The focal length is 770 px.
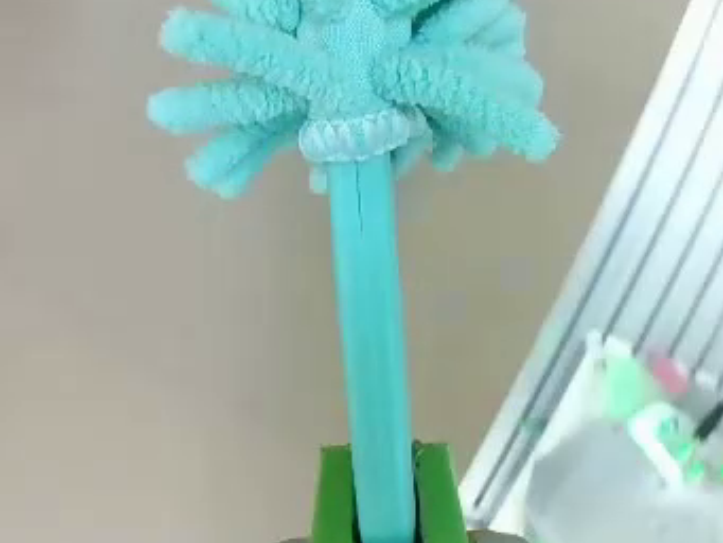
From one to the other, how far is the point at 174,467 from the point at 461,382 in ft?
0.598

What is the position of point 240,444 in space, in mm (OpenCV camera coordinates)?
(-72, 104, 451)

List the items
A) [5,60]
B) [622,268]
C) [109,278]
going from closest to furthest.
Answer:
[5,60], [109,278], [622,268]

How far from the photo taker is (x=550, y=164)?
401mm

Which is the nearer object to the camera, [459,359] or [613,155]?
[613,155]

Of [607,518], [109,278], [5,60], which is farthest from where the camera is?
[607,518]

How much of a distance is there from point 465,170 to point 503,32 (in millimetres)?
287

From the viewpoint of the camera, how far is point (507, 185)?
15.91 inches

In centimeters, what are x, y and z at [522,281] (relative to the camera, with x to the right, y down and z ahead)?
(9.0, 0.5, 42.2)

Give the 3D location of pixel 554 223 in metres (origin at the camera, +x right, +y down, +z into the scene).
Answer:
(0.105, -0.026, 0.411)

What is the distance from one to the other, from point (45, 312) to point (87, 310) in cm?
2.7

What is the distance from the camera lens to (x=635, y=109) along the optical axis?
0.391 meters

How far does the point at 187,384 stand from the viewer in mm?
437

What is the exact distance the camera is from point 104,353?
43.0cm

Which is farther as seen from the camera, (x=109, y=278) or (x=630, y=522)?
(x=630, y=522)

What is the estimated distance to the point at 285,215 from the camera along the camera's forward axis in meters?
0.407

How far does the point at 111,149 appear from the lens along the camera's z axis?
15.47 inches

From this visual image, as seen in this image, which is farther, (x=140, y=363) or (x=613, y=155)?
(x=140, y=363)

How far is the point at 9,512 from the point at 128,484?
94mm

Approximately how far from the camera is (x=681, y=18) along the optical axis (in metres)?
0.376

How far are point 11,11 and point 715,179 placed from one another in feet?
1.642

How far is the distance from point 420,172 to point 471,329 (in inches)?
3.72

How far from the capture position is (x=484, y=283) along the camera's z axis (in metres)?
0.422
